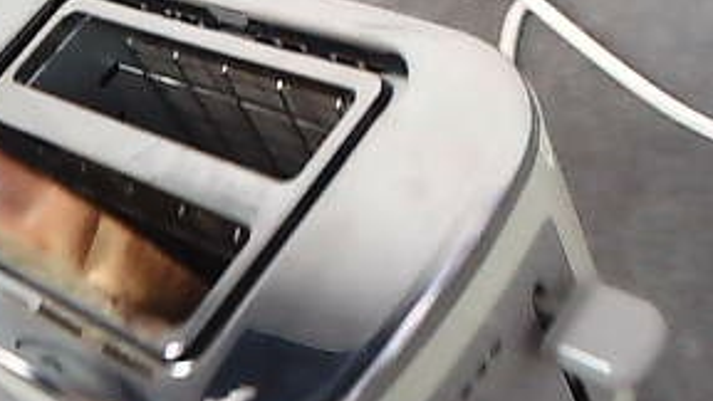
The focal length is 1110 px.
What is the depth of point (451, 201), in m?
0.28
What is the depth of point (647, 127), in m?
0.49
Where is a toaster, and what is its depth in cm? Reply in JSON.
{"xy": [399, 233], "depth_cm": 28.4}
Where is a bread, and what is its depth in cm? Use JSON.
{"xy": [55, 219], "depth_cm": 29.5}
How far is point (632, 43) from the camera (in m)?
0.52
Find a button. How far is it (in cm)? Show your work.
Location: (602, 337)
Endpoints: (557, 312), (654, 360)
Size in pixels = sqrt((654 - 557)^2 + (360 - 312)^2) = 108 px
Real size ≈ 2.7 cm
Depth = focal length * real size / size in pixels = 1110 * 2.7 / 108 = 27.8 cm
